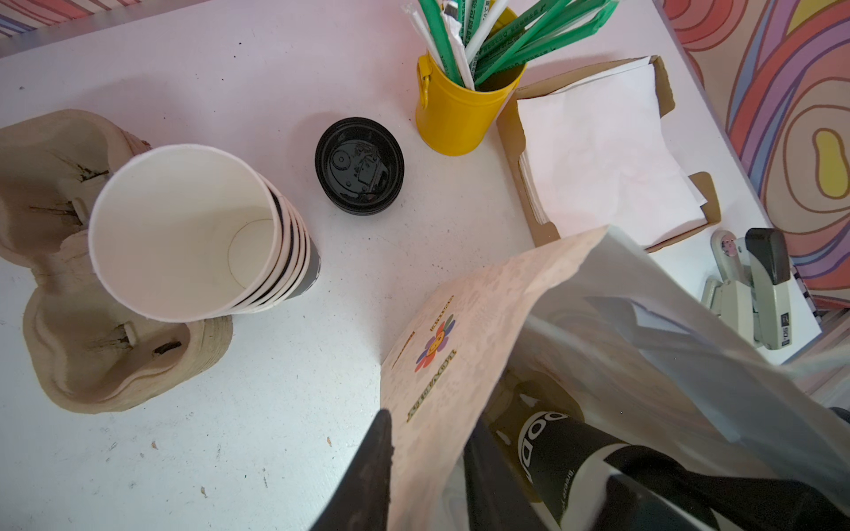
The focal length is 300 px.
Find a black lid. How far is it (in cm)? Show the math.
Location: (358, 151)
Edge pixels: (321, 185), (399, 146)
Size in the image = √((399 - 321)² + (185 - 146)²) = 87 px
Real size ≈ 9.1 cm
Depth = focal length · real size / size in the image = 300 · 9.1 / 87 = 31.4 cm
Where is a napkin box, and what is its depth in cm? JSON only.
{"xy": [544, 233], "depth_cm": 34.7}
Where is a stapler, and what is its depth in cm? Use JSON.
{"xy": [748, 297], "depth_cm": 37.3}
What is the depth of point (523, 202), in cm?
37.4
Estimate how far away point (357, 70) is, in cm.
36.8
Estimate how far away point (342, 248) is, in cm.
33.9
